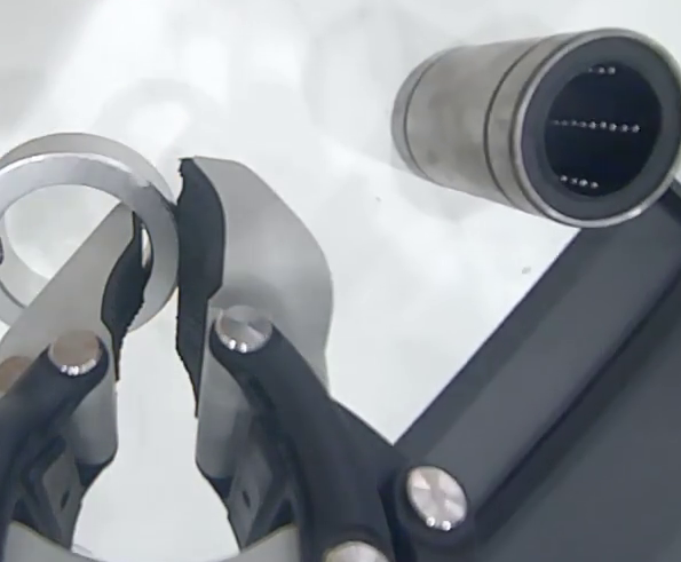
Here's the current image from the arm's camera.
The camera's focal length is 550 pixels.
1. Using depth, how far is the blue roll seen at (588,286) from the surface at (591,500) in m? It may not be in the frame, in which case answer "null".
null
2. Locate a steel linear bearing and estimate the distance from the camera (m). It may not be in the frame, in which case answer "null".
(543,124), 0.151 m
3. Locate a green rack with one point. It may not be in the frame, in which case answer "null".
null
